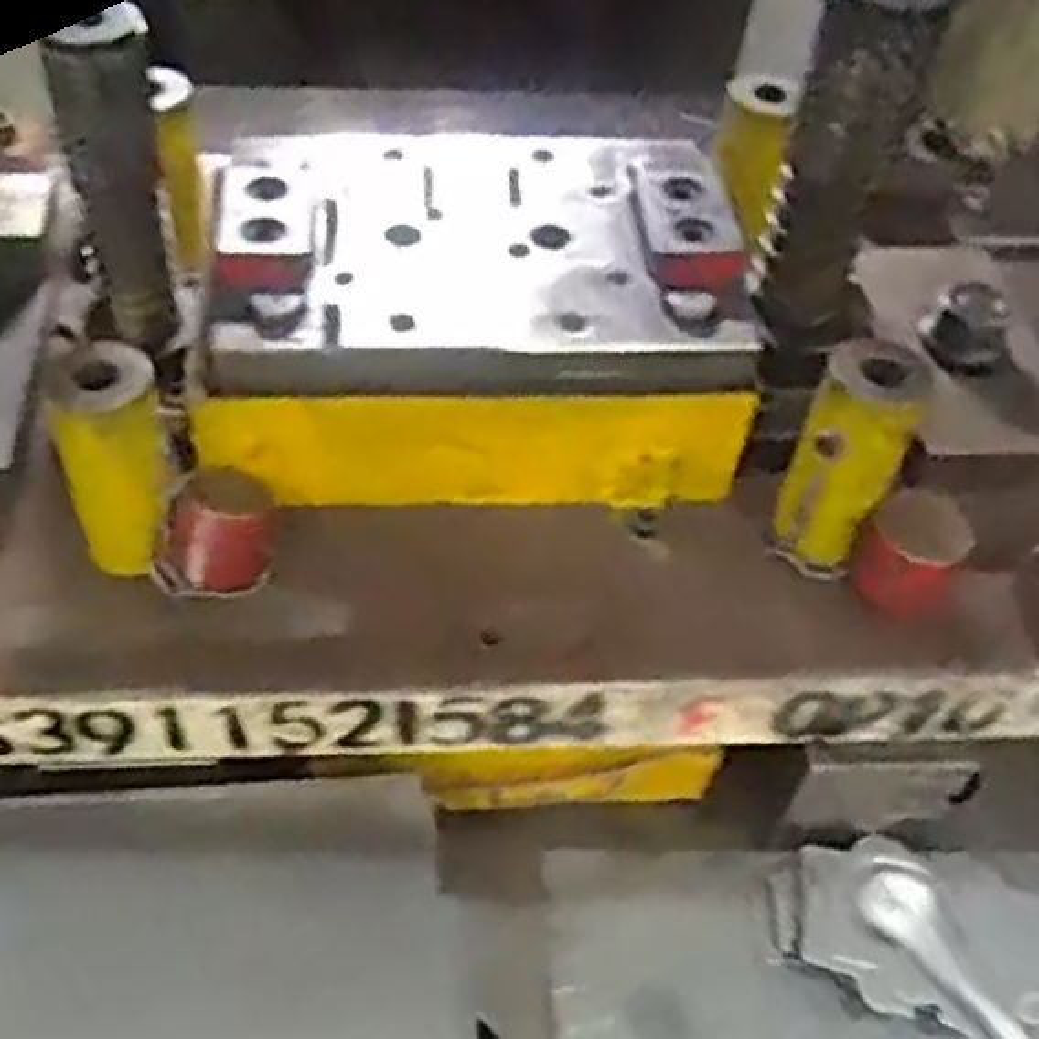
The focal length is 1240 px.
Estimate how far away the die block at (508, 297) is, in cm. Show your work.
Edges: (205, 333), (760, 333)
Physical span: about 25.3 cm
Apparent span = 760 - 205 = 555 px
Depth = focal length * physical span / apparent span = 1240 * 25.3 / 555 = 56.5 cm
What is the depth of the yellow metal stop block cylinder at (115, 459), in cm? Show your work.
Edges: (87, 342), (139, 576)
Physical span: about 9.5 cm
Apparent span = sqrt((139 - 87)^2 + (576 - 342)^2) = 240 px
Depth = focal length * physical span / apparent span = 1240 * 9.5 / 240 = 49.1 cm
